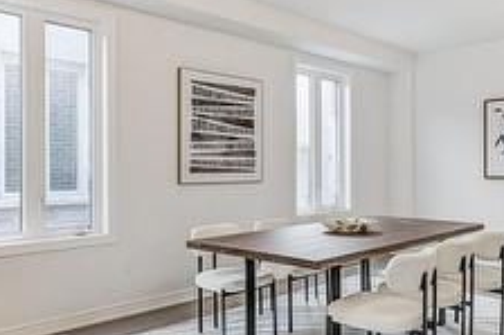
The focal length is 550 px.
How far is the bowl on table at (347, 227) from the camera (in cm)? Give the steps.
Opposite edges: (323, 226), (378, 226)
Physical size ≈ 36.5 cm
Size in pixels = 378 - 323 = 55 px
Depth = focal length · physical size / size in pixels = 550 · 36.5 / 55 = 365.0 cm
